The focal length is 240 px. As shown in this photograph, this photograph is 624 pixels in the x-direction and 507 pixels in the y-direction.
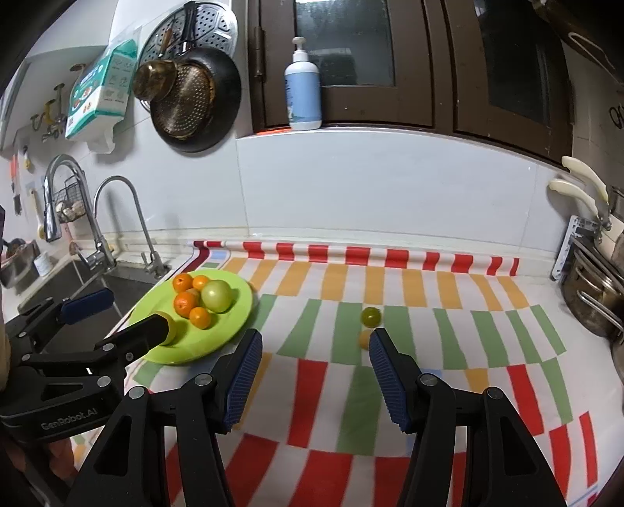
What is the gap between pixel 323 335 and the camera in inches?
12.28

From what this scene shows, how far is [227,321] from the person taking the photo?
1.060 ft

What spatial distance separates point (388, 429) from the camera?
19.2 centimetres

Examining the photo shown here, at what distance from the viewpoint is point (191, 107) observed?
319 millimetres

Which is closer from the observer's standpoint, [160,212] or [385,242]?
[385,242]

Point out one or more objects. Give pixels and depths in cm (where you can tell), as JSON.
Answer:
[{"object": "plate", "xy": [234, 324], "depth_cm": 31.1}, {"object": "small yellow-orange fruit", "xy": [365, 338]}, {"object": "small green fruit", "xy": [371, 316], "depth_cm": 30.9}]

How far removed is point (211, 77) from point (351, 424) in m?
0.53

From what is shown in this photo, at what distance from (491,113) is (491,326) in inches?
16.01

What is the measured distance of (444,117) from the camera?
0.34 m

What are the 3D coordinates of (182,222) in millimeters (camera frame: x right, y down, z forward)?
(-324, -113, 515)

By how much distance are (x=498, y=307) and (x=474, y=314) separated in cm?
6.3

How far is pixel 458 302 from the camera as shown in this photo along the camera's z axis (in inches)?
13.57

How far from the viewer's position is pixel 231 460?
167 mm

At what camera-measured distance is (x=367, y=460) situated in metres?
0.17

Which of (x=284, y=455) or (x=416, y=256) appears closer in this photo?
(x=284, y=455)

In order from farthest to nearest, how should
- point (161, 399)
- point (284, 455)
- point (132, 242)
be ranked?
point (132, 242) → point (284, 455) → point (161, 399)

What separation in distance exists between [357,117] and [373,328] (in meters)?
0.38

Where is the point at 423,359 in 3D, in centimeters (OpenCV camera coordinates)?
(13.4, 11.3, 26.2)
